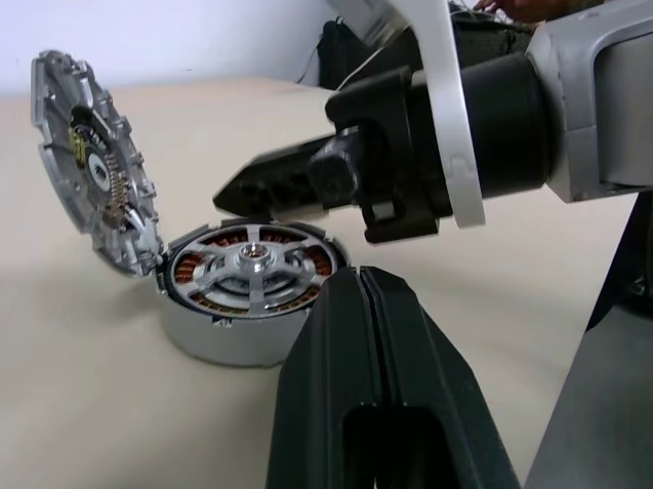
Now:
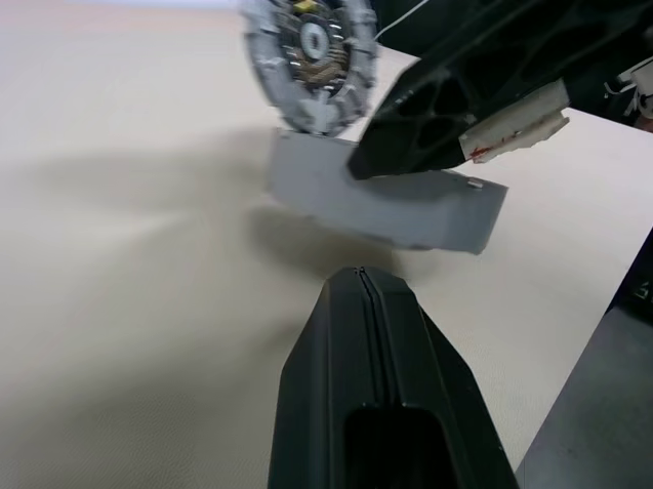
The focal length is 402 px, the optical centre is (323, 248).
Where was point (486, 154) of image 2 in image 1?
moved
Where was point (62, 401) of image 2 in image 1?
out of view
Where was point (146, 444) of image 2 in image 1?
out of view
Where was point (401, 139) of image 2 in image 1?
moved
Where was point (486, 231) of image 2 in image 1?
moved
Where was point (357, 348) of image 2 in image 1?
on the gripper
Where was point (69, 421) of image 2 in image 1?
out of view
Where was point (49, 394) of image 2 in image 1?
out of view
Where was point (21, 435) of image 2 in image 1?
out of view
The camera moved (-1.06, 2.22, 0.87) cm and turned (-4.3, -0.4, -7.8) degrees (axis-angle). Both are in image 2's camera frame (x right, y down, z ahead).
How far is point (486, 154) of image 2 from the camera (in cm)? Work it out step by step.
Match in image 1: it moved, so can't triangulate
Depth by eye ≈ 10.7 cm
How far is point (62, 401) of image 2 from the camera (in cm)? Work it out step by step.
Match in image 1: out of view, so can't triangulate
Depth by eye ≈ 10.8 cm
